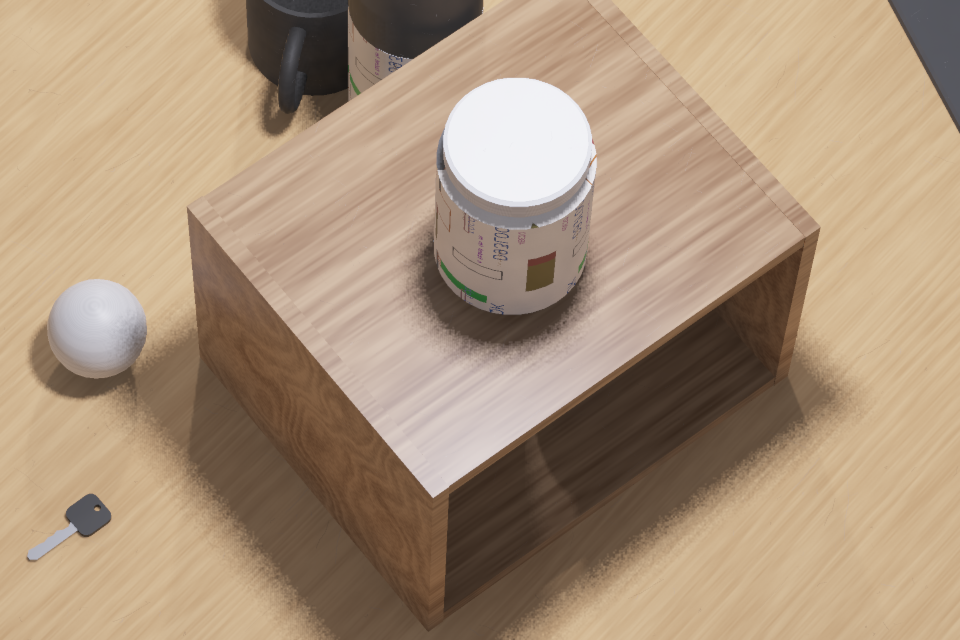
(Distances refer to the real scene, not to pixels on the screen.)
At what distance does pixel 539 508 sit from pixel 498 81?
0.310 metres

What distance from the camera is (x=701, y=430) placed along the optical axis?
216.9 cm

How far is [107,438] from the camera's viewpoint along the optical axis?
2.167 meters

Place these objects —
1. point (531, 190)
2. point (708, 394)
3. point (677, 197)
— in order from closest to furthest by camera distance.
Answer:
1. point (531, 190)
2. point (677, 197)
3. point (708, 394)

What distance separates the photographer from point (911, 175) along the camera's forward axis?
2.260 meters

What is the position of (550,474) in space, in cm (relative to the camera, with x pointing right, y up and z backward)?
(4.0, -8.7, -215.3)

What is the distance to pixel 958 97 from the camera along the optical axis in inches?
89.51

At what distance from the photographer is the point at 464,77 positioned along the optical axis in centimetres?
207.4

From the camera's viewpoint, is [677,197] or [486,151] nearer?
[486,151]

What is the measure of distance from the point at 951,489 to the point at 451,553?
0.289 meters

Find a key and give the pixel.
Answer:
(79,523)

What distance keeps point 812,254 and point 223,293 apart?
321 millimetres

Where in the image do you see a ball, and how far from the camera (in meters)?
[97,328], 2.139 meters

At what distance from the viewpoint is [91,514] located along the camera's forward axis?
2.142 meters

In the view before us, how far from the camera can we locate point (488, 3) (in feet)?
7.568

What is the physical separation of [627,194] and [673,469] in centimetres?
20.0

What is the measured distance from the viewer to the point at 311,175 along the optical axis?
2043 millimetres

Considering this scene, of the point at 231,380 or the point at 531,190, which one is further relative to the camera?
the point at 231,380

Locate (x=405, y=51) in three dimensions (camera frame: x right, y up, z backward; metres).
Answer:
(-0.041, 0.149, -2.106)
